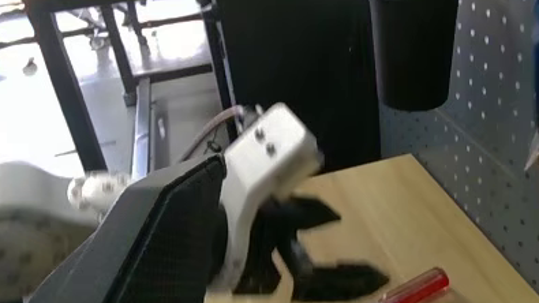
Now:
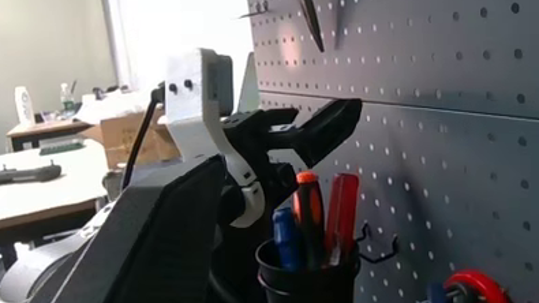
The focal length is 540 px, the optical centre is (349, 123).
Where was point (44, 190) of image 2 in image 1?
out of view
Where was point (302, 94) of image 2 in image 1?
out of view
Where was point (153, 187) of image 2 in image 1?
on the gripper
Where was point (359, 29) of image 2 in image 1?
out of view
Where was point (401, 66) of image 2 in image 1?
out of view
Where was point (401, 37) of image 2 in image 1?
out of view
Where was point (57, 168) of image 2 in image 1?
out of view
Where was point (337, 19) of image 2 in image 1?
out of view
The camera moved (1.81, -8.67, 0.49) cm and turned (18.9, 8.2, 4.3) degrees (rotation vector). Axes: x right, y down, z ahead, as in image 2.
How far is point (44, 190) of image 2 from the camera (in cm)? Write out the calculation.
In image 1: out of view, so can't triangulate
Depth by eye ≈ 117.3 cm
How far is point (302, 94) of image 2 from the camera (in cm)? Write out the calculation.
In image 1: out of view, so can't triangulate
Depth by eye ≈ 59.1 cm
